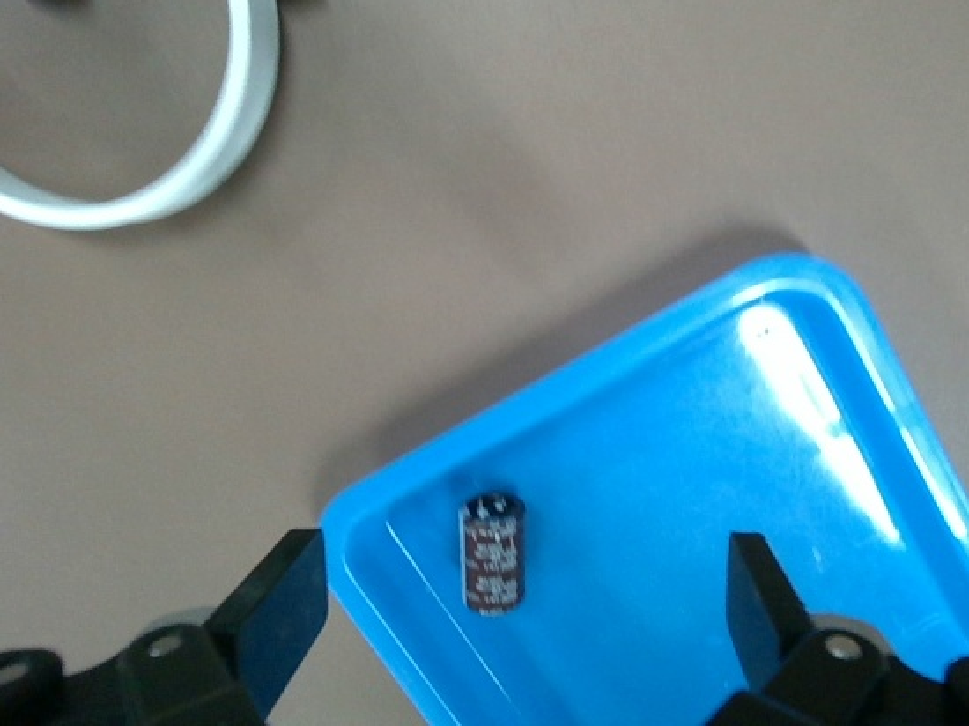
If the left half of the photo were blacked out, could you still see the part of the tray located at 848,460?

yes

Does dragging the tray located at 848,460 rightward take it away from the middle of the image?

yes

